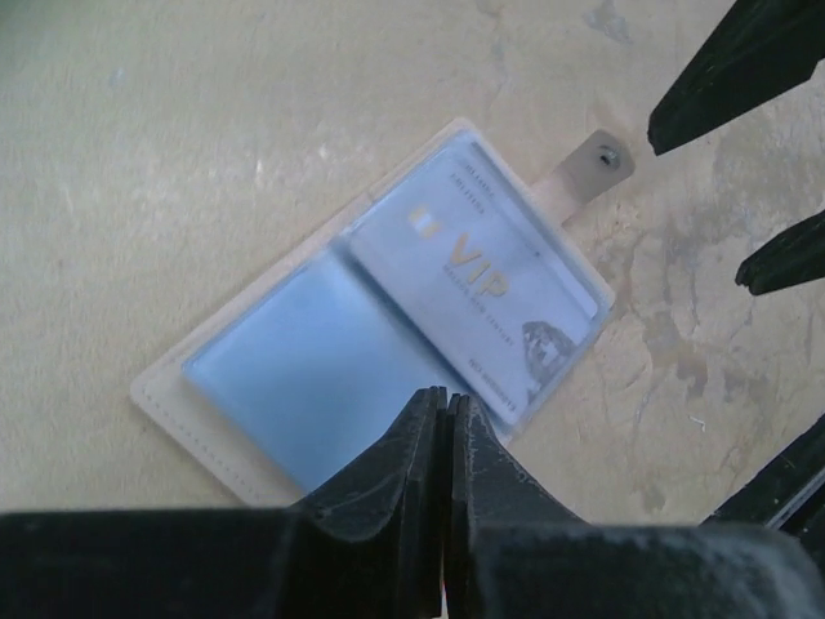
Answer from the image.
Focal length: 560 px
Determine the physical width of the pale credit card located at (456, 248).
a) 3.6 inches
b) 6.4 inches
a) 3.6 inches
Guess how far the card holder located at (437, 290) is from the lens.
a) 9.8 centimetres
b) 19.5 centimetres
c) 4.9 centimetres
b) 19.5 centimetres
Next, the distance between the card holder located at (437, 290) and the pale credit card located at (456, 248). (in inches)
0.7 inches
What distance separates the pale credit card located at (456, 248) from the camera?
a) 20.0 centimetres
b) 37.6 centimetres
a) 20.0 centimetres
